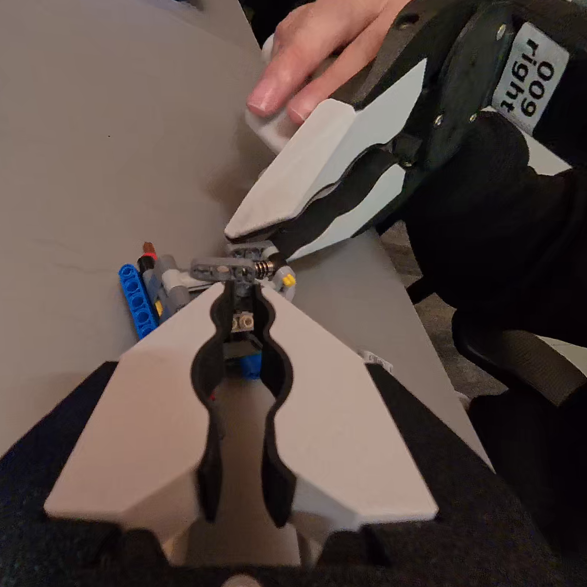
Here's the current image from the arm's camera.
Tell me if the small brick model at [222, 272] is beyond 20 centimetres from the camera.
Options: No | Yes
No

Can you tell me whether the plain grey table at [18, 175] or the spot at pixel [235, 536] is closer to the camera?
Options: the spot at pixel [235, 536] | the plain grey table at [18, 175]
the spot at pixel [235, 536]

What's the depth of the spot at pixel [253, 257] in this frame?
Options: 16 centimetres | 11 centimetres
16 centimetres

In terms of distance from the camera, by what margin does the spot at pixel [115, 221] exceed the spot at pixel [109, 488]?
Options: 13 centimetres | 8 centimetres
13 centimetres

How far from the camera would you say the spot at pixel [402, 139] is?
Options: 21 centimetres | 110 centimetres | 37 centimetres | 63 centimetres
21 centimetres

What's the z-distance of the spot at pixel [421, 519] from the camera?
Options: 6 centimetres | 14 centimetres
6 centimetres

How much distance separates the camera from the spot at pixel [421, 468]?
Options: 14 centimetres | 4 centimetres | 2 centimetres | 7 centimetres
7 centimetres

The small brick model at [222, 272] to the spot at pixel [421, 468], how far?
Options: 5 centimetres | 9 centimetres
9 centimetres

